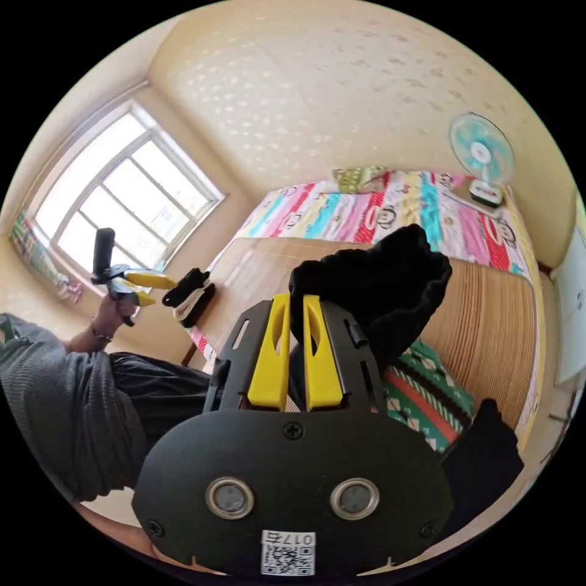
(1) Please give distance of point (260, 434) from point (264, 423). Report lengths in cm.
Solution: roughly 0.4 cm
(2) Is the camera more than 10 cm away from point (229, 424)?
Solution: nope
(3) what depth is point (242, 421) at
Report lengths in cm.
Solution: roughly 4.7 cm
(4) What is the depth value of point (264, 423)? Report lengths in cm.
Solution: roughly 4.7 cm
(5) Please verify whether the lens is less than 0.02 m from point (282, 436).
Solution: nope
